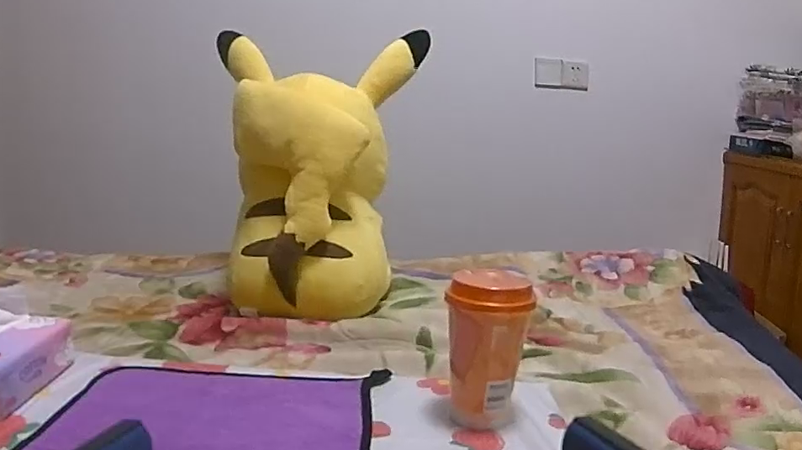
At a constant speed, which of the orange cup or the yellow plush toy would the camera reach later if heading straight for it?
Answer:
the yellow plush toy
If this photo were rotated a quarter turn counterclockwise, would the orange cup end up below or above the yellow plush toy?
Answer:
above
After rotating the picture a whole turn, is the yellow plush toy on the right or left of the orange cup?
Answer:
left
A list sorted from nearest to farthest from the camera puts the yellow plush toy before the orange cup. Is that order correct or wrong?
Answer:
wrong
